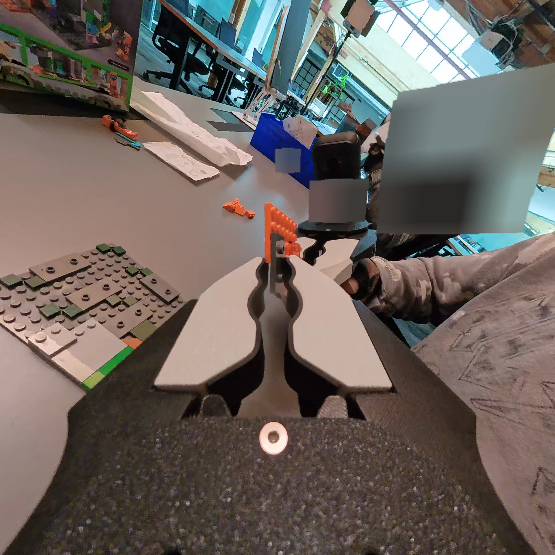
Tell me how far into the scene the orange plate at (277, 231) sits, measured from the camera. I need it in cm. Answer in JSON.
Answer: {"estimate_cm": 13.0}
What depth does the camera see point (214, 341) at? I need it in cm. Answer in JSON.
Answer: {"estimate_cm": 7.5}
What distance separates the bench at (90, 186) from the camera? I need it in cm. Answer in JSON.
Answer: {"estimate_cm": 25.6}
